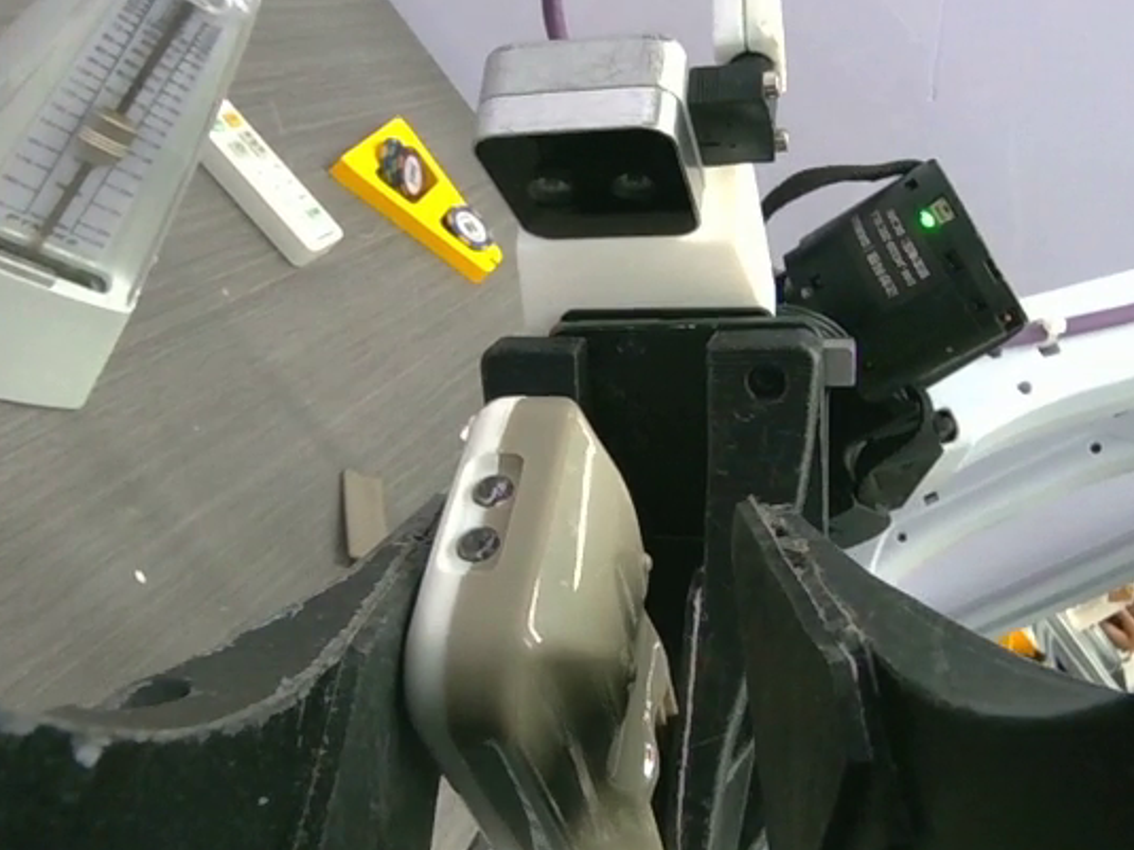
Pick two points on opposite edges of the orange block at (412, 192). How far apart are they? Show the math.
True size ≈ 12.2 cm
Endpoints: (363, 143), (491, 270)
Apparent size = sqrt((491 - 363)^2 + (270 - 143)^2) = 180 px
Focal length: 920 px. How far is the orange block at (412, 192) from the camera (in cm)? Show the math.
Distance = focal length * true size / apparent size = 920 * 12.2 / 180 = 62.4 cm
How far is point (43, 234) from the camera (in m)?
0.336
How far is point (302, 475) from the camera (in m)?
0.467
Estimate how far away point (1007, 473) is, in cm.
47.1
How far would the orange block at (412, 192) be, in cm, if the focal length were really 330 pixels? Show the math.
Distance = focal length * true size / apparent size = 330 * 12.2 / 180 = 22.4 cm
